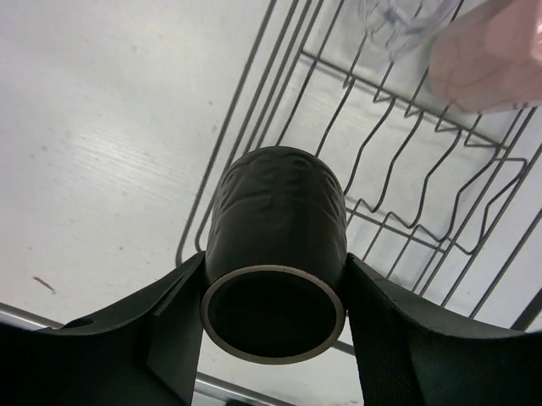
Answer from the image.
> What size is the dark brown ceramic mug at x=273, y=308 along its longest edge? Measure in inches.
3.6
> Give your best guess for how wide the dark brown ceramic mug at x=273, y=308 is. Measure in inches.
2.1
